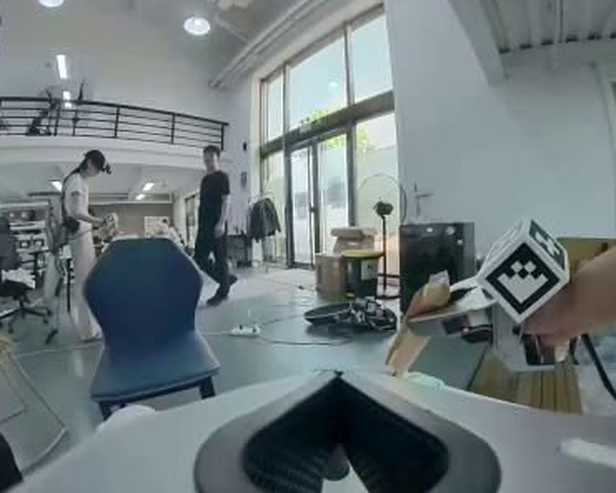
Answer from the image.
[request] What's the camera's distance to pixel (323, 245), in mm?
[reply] about 4430 mm
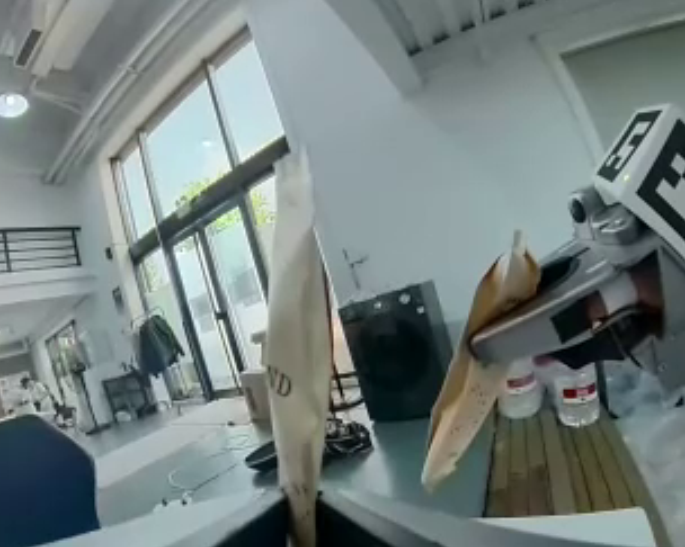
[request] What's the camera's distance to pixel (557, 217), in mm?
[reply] about 2404 mm
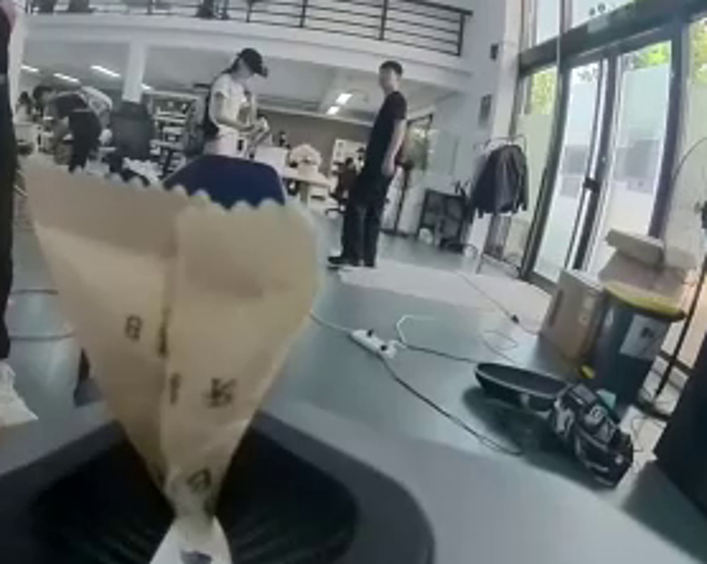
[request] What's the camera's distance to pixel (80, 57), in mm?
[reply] about 4541 mm
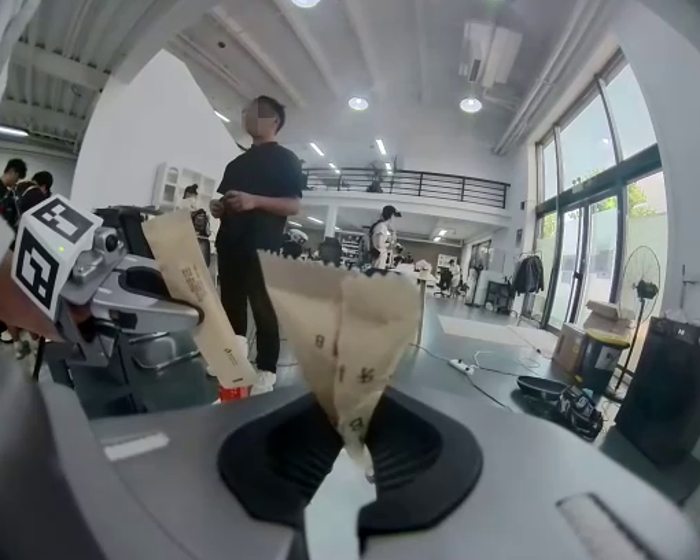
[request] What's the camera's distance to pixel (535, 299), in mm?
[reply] about 3605 mm
